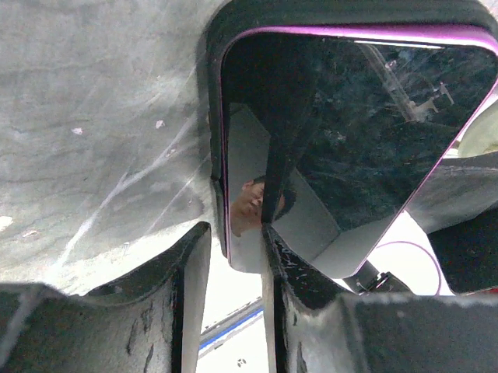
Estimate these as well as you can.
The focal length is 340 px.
With respect to the gripper tips, the lateral displacement of the black phone case at (243, 15) is 0.005 m right.
To be in line with the purple-edged phone at (352, 100), the fingertips should slide 0.036 m right.
The purple-edged phone at (352, 100) appears at a camera distance of 0.097 m.
